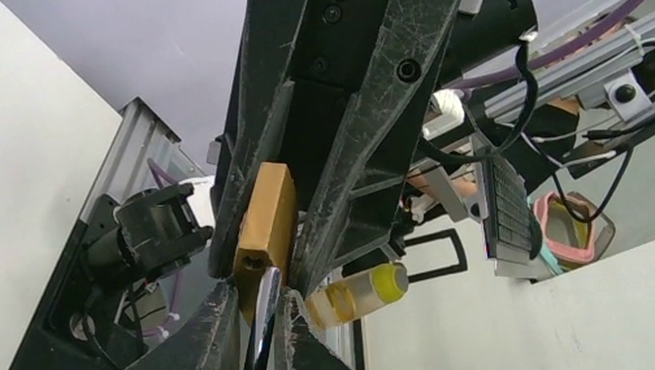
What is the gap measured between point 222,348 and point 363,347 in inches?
116.71

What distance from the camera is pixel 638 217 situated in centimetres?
260.1

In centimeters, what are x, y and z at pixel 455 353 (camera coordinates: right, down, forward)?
(58.6, 78.0, 259.2)

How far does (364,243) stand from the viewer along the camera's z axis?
7.93 inches

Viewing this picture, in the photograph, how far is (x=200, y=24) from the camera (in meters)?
0.751

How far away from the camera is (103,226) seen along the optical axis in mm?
622

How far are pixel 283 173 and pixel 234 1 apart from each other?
64.1 centimetres

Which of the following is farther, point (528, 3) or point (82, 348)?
point (82, 348)

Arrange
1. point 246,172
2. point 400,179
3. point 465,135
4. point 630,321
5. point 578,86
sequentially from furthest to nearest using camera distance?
point 630,321
point 578,86
point 465,135
point 400,179
point 246,172

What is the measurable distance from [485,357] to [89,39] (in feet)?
7.340

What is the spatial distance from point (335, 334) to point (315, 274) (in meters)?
0.893

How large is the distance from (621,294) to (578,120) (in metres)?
1.873

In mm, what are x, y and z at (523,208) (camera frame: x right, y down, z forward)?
(315, 40, 943)

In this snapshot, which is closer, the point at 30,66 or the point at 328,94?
the point at 328,94

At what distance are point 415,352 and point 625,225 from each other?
110.5cm

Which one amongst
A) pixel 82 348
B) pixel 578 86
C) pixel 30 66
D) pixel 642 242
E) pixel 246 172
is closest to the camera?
pixel 246 172

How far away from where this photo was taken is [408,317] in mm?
2899

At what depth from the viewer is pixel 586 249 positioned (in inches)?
103.97

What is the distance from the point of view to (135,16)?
29.01 inches

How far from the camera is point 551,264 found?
259.0cm

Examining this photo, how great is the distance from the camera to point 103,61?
77.0cm

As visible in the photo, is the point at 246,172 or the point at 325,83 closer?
the point at 246,172

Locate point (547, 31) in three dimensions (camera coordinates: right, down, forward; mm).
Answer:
(296, -206, 809)
